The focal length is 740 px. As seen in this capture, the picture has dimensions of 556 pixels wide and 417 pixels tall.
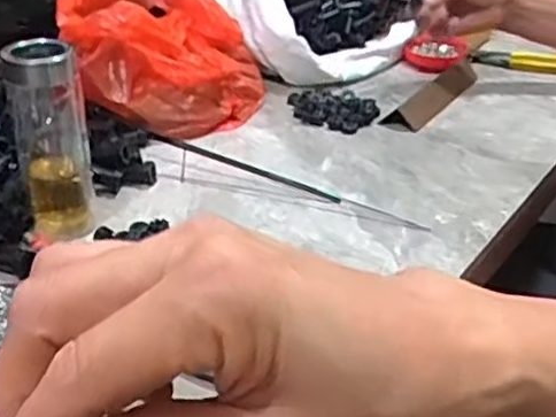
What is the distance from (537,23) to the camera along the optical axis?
0.96m

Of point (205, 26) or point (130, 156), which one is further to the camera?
point (205, 26)

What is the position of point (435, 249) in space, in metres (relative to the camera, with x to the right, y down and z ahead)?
(0.144, 0.038, 0.684)

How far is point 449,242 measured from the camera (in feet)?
2.28

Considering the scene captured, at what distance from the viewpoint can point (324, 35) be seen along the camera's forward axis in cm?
108.6

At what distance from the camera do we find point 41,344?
0.612 ft

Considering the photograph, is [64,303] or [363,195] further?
[363,195]

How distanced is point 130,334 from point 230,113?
0.75 metres

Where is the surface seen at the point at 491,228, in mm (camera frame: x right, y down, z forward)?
(202, 19, 716)

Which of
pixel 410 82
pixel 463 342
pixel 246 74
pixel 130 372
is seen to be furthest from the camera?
pixel 410 82

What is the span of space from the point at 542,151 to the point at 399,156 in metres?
0.17

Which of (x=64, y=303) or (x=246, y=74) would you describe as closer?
(x=64, y=303)

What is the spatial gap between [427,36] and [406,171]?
11.95 inches

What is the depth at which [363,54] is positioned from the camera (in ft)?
3.43

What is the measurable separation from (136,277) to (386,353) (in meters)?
0.07

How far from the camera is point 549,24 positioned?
0.94 meters

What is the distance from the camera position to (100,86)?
2.781 ft

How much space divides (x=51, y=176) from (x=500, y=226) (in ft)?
1.40

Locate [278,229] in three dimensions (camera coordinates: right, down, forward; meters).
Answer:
(0.000, 0.020, 0.719)

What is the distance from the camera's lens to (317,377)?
0.18m

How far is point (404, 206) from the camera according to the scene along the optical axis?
0.75 m

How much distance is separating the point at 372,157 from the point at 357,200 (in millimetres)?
101

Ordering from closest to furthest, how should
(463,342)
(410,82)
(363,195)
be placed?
(463,342)
(363,195)
(410,82)
